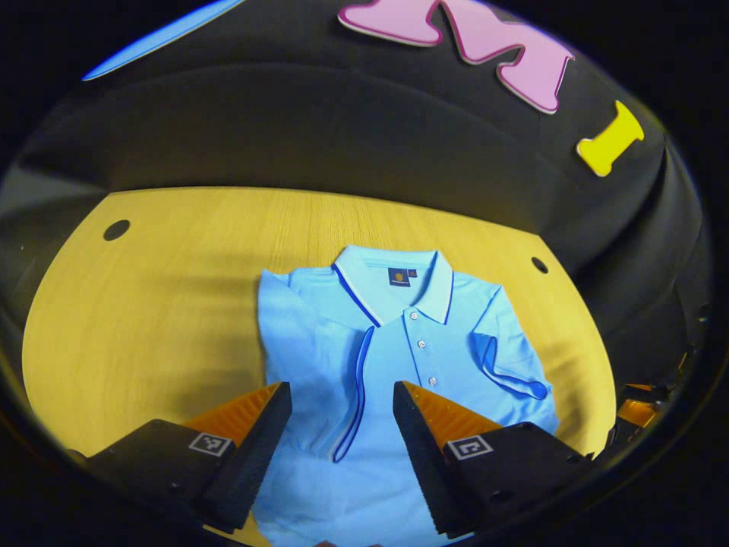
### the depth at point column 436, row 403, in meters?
0.107 m.

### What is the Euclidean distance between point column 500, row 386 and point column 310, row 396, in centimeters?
22.5 cm.

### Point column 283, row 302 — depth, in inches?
9.7 in.

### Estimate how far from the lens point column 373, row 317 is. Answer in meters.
0.264 m.

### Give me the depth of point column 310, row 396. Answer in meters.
0.186 m.

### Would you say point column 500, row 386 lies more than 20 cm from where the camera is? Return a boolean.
True

